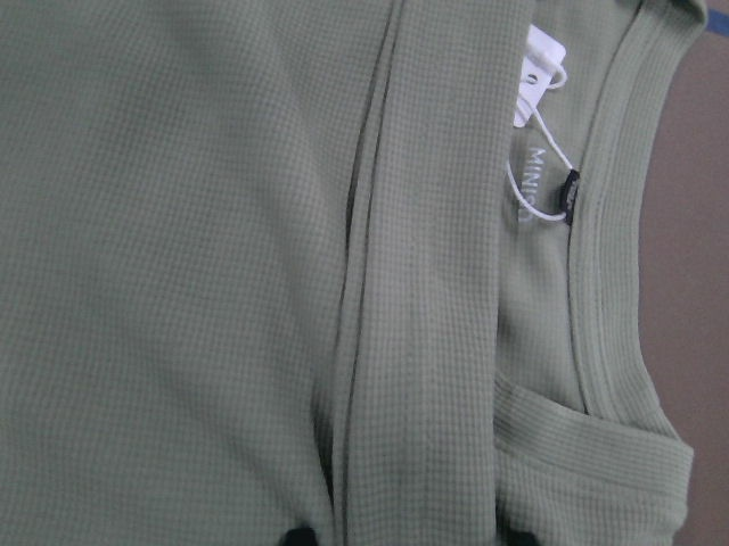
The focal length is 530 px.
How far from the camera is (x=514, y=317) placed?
169mm

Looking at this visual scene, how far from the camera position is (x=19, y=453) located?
0.453 ft

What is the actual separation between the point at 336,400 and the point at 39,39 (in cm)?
14.0

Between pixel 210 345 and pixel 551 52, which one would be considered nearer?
pixel 210 345

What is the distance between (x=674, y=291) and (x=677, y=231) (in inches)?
0.87

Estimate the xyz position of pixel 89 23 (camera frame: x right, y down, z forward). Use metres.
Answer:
(-0.085, -0.076, 0.161)

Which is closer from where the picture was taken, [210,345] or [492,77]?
[210,345]

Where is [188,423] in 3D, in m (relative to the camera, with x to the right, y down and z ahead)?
(-0.049, 0.042, 0.147)

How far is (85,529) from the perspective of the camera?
0.448 ft

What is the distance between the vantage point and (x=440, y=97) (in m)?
0.176

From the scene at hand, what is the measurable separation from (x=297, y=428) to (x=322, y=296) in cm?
3.9

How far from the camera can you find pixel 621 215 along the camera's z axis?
0.604ft

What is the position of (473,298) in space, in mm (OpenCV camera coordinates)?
(34, 9, 166)

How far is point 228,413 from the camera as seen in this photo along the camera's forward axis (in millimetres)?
148

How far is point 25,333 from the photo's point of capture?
0.143 meters

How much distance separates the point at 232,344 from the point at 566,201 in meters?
0.115

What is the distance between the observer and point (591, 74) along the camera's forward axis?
0.629ft

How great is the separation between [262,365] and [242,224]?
0.139 feet

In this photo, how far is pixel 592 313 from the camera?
0.570ft

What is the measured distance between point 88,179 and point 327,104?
76mm
